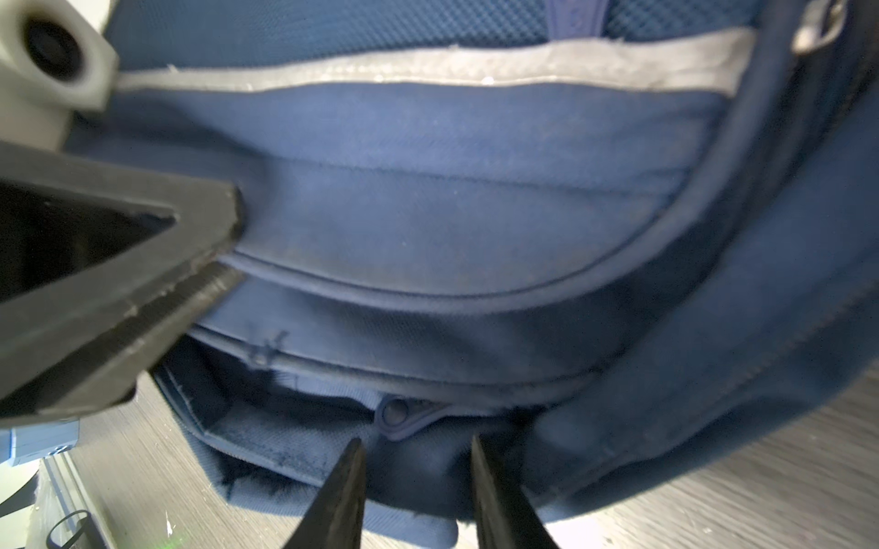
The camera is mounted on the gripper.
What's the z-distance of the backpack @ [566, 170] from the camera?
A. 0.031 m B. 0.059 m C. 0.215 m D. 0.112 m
B. 0.059 m
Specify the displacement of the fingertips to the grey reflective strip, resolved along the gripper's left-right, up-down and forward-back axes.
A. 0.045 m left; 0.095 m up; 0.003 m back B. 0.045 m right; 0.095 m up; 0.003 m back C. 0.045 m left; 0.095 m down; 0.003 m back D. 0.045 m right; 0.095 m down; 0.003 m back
B. 0.045 m right; 0.095 m up; 0.003 m back
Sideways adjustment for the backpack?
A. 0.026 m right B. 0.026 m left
A. 0.026 m right
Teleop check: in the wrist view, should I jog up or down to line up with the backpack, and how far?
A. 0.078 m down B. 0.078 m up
B. 0.078 m up
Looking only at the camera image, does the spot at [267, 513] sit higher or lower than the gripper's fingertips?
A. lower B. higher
A. lower
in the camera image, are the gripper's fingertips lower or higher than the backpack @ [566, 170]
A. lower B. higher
A. lower
